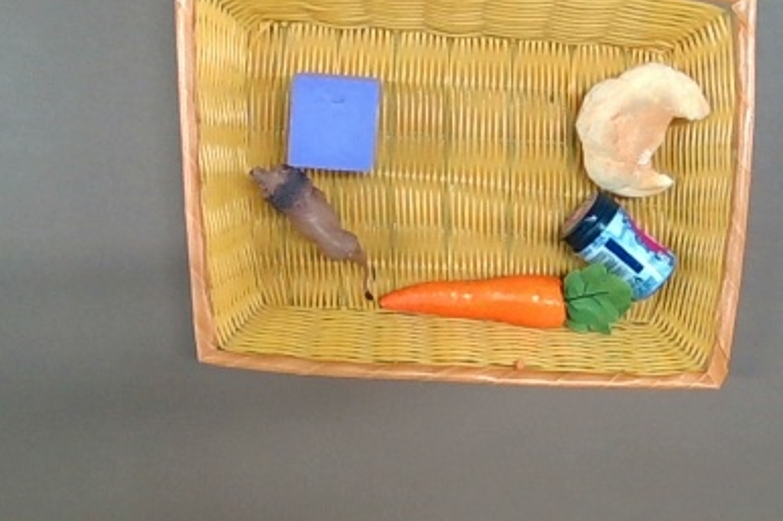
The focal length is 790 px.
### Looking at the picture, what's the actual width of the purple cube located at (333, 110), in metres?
0.060 m

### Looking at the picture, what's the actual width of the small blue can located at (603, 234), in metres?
0.039 m

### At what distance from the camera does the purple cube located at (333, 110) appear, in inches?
21.2 in

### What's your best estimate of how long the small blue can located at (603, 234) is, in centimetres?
8.3 cm

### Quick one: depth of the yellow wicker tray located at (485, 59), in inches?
23.2 in

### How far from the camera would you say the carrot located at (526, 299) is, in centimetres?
59.7 cm

